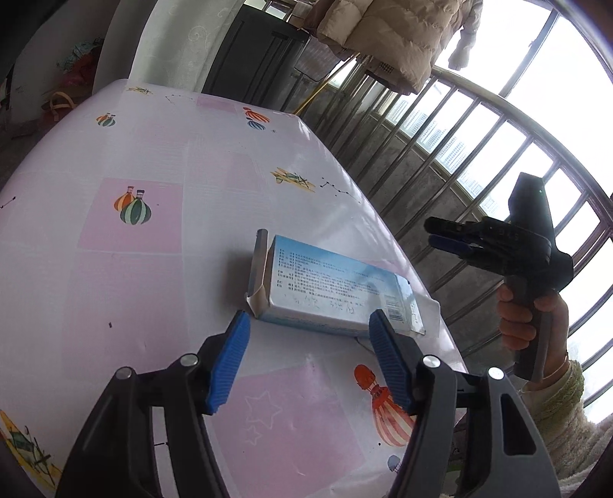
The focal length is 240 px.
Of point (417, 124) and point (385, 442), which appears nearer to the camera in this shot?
point (385, 442)

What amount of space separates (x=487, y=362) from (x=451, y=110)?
1.082 metres

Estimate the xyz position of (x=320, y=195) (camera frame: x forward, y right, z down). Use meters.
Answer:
(0.342, 0.021, -0.093)

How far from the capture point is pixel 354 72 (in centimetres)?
125.6

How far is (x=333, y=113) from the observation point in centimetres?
145.8

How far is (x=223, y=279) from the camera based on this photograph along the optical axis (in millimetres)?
178

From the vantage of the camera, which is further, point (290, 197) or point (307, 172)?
point (307, 172)

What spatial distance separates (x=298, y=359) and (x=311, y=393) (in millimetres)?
29

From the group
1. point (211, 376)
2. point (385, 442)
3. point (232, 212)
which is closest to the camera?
point (211, 376)

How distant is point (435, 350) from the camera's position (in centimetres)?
24.5

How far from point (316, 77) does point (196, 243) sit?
1.368 m

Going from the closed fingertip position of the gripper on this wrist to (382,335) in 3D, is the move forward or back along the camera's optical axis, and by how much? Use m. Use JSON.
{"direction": "back", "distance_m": 0.034}

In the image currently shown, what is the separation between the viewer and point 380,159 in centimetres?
115.0

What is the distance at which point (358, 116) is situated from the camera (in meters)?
1.290

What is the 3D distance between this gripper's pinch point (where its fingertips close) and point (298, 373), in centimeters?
5.6

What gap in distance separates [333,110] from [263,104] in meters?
0.827

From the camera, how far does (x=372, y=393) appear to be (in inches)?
6.79

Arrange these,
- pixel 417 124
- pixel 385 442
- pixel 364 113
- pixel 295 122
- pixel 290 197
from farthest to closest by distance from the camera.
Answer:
pixel 364 113 > pixel 417 124 > pixel 295 122 > pixel 290 197 > pixel 385 442

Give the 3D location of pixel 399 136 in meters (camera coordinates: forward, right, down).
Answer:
(1.041, 0.483, -0.632)

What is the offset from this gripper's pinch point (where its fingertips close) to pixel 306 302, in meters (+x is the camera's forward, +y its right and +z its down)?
(0.031, 0.000, -0.004)

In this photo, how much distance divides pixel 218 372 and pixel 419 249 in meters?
1.076

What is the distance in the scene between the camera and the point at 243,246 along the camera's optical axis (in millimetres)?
209

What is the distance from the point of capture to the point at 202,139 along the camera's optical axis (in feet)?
0.972

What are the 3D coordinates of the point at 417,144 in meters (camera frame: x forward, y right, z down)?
(0.954, 0.533, -0.547)

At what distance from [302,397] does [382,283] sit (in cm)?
12.7

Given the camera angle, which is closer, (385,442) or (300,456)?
(300,456)

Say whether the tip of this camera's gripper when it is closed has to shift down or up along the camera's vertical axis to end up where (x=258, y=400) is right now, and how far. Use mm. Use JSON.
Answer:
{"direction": "down", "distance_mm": 57}
